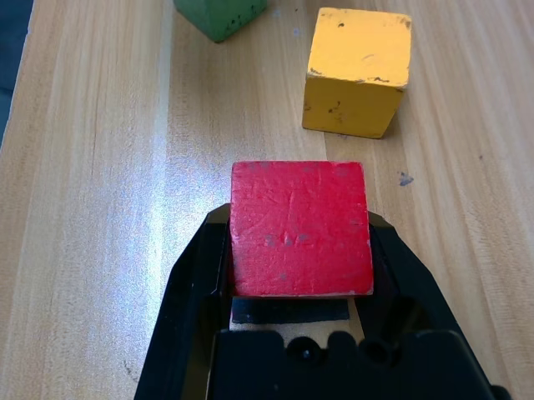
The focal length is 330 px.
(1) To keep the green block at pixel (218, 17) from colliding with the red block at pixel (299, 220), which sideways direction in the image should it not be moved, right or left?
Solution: right
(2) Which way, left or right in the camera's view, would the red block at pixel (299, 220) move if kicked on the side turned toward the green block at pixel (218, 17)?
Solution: right
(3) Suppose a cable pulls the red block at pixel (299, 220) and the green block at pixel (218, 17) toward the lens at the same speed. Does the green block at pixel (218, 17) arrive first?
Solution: no
